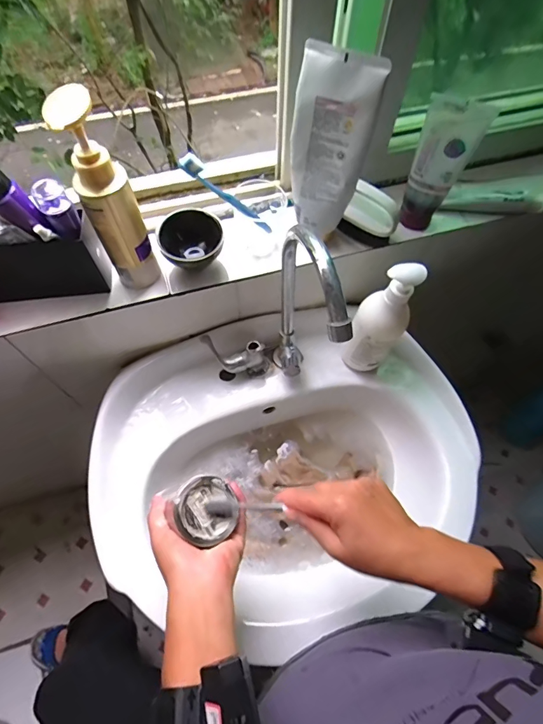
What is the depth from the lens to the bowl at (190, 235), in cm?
53.5
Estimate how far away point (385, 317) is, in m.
0.542
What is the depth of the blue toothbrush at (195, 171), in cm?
48.4
